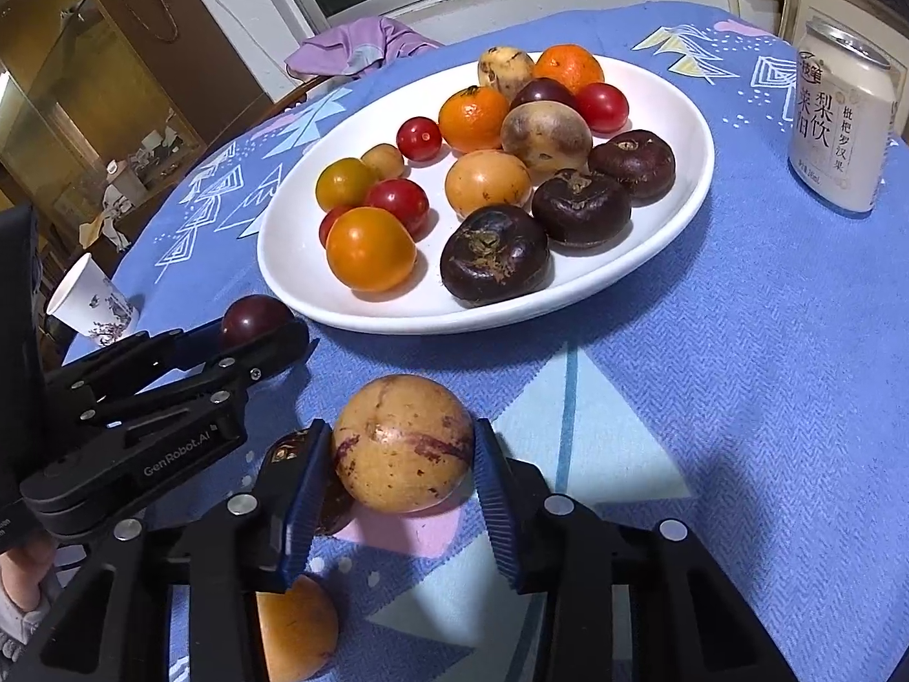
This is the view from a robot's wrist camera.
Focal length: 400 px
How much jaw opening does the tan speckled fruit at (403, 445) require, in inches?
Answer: 1.6 inches
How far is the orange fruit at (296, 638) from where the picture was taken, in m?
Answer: 0.093 metres
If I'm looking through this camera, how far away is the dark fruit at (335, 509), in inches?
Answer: 5.1 inches
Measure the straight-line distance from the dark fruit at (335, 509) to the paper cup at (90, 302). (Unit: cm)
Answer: 31.2 centimetres
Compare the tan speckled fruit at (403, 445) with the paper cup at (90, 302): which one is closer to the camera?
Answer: the tan speckled fruit
